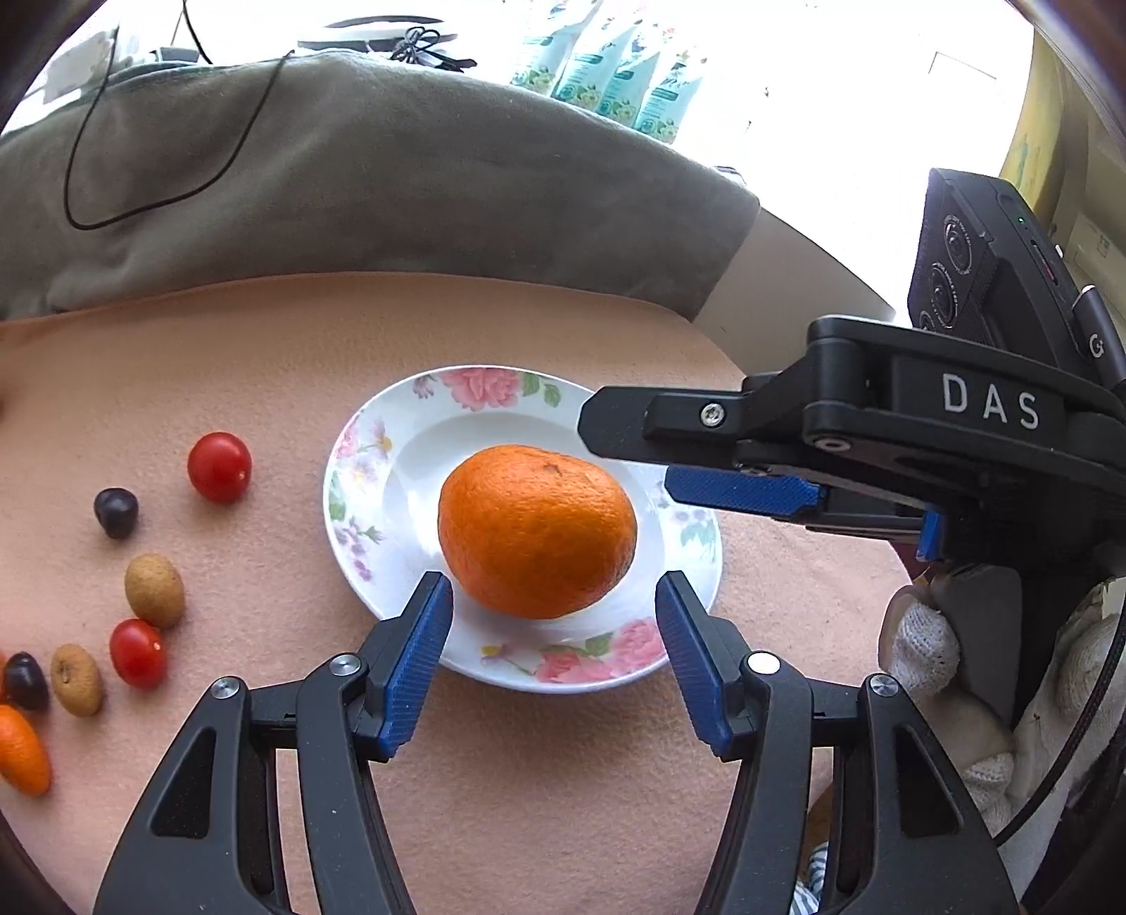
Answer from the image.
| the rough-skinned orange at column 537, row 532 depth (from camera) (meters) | 0.124 |
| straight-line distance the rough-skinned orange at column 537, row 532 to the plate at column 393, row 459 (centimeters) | 9.7 |
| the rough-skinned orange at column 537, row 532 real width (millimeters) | 65 |
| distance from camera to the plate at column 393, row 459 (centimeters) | 18.8 |
